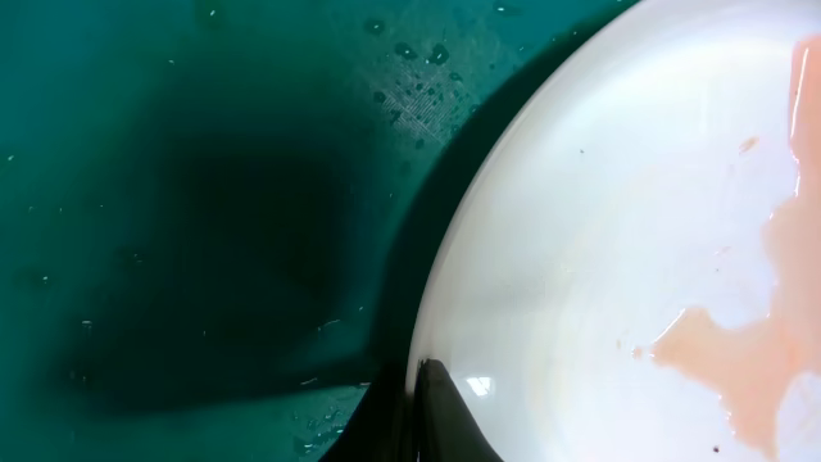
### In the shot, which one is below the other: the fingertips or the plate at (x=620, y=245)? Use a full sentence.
In the shot, the fingertips are below the plate at (x=620, y=245).

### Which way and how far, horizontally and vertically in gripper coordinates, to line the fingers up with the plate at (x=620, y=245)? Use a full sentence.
To line the gripper up with the plate at (x=620, y=245) in its own frame, it should move 5.2cm right and 2.4cm up.

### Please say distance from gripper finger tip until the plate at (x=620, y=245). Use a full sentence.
From the end effector fingertips to the plate it is 6.1cm.

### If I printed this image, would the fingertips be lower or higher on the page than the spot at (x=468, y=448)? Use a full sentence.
In the image, the fingertips appear higher than the spot at (x=468, y=448).

